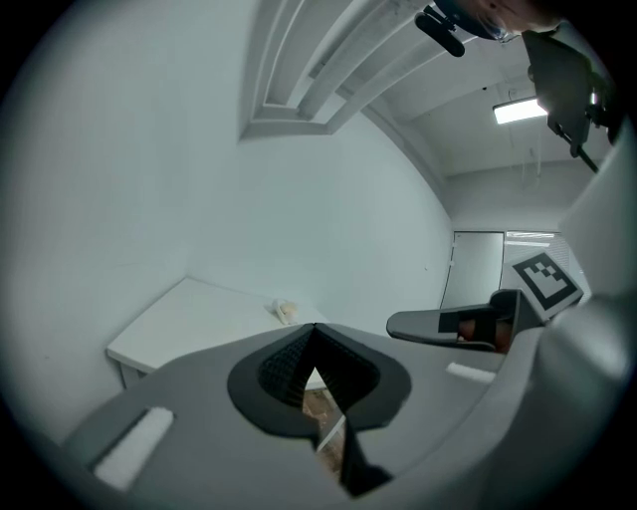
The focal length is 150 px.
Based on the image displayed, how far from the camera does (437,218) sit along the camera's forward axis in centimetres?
187.3

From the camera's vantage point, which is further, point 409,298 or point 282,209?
point 409,298

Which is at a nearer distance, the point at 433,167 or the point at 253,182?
the point at 253,182

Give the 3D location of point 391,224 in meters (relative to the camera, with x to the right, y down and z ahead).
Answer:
(0.677, -0.274, 1.319)

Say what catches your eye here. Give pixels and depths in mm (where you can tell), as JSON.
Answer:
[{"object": "soap", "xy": [285, 311], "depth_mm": 654}, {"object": "closed door", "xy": [476, 266]}, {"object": "table", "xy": [179, 324]}]

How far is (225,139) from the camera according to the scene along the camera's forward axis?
53.3cm

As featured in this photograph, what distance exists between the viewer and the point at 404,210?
141.9 cm

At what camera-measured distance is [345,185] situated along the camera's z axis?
41.22 inches

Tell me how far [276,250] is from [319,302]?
464 mm

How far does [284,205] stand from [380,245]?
874mm

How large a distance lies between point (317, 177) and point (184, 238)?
855 mm

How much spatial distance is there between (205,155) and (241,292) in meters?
0.682

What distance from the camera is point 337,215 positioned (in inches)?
40.55

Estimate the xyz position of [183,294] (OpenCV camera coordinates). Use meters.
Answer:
(-0.545, 0.163, 0.468)

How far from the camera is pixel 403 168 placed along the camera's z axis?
1.400m

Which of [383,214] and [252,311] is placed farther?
[383,214]

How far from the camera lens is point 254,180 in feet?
2.483

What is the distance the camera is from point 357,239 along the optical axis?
112.9cm
